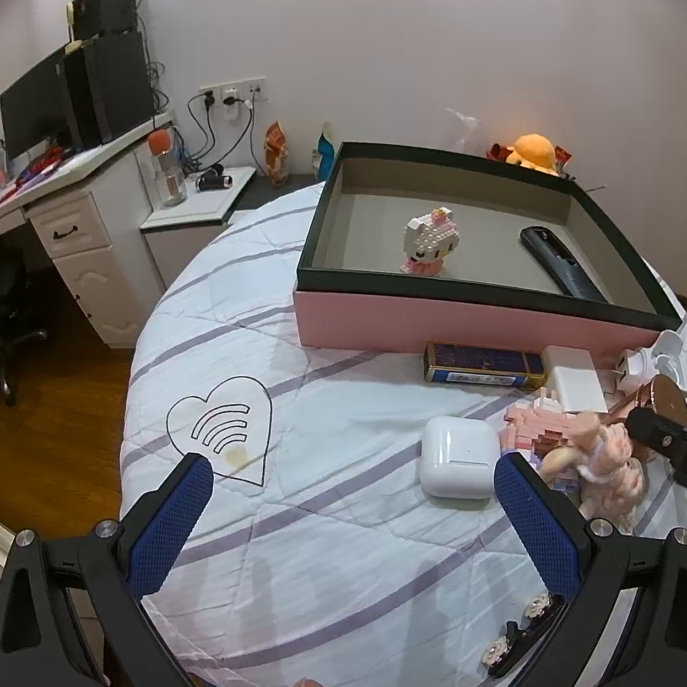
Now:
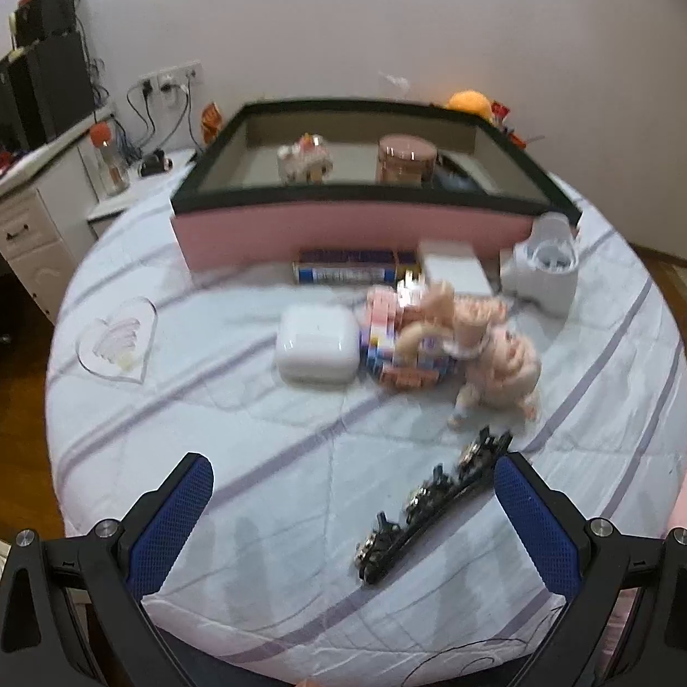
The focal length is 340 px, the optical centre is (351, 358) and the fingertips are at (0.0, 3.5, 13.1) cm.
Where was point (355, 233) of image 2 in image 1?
[491, 335]
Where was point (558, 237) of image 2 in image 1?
[669, 352]
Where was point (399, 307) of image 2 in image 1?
[540, 430]
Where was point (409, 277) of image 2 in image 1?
[544, 392]
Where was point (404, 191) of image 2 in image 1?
[538, 297]
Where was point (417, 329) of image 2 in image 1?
[563, 457]
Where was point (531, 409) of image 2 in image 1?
[629, 519]
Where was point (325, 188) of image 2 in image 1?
[466, 285]
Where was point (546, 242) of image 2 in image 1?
[658, 357]
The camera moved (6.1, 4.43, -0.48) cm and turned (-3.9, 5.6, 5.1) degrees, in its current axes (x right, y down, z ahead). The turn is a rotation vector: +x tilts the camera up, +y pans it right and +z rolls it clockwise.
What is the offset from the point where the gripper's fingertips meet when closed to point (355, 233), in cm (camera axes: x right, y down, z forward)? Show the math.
In image 1: (491, 335)
Lens distortion: too large to triangulate
Estimated depth ≈ 20.3 cm
Right of the camera ≈ 0.2 cm
Down from the camera ≈ -7.8 cm
From the fingertips = (right, down, depth) - fingertips = (0.2, -7.8, 20.3) - (0.0, 3.5, 13.1) = (0.2, -11.3, 7.2) cm
Between the fingers? no
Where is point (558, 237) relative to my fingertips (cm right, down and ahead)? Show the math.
In image 1: (669, 352)
Lens distortion: too large to triangulate
Estimated depth ≈ 19.0 cm
Right of the camera ≈ 14.2 cm
Down from the camera ≈ -8.3 cm
From the fingertips = (right, down, depth) - fingertips = (14.2, -8.3, 19.0) - (0.0, 3.5, 13.1) = (14.2, -11.8, 5.9) cm
Between the fingers? no
